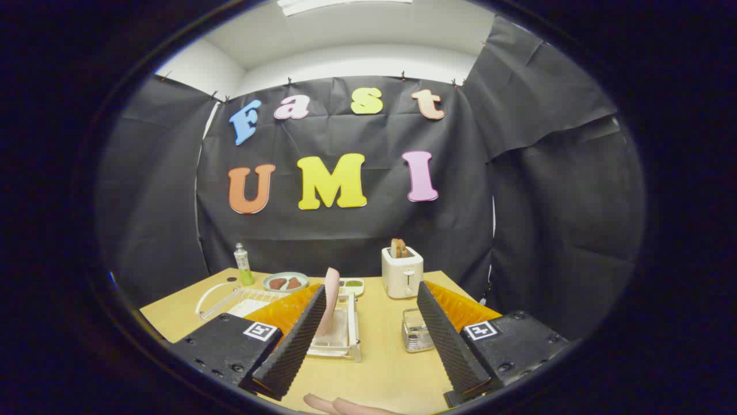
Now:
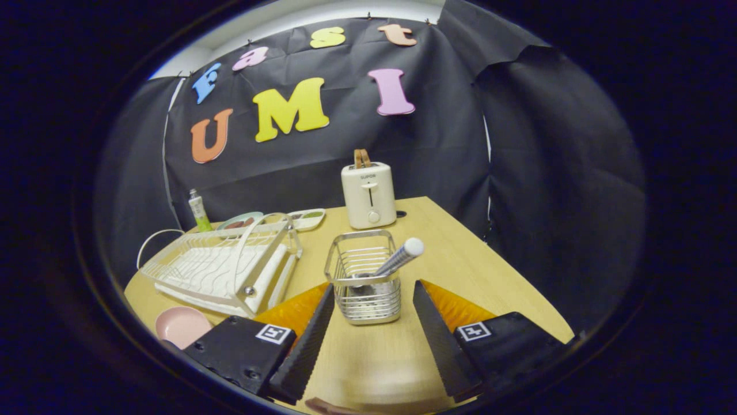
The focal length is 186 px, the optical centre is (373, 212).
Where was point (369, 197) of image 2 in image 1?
[407, 279]
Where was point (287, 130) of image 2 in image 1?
[328, 204]
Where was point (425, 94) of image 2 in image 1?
[447, 177]
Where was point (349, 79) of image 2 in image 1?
[385, 158]
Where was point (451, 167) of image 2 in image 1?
[462, 244]
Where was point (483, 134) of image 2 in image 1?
[491, 212]
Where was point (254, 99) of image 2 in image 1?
[298, 163]
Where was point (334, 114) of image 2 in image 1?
[371, 194]
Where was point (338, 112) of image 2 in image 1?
[374, 193]
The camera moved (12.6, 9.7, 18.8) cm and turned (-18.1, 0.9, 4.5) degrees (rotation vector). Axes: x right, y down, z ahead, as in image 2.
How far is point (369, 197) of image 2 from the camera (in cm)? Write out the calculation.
In image 1: (407, 279)
Lens distortion: too large to triangulate
Depth by eye ≈ 43.1 cm
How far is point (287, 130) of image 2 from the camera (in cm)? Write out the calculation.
In image 1: (328, 204)
Lens distortion: too large to triangulate
Depth by eye ≈ 67.3 cm
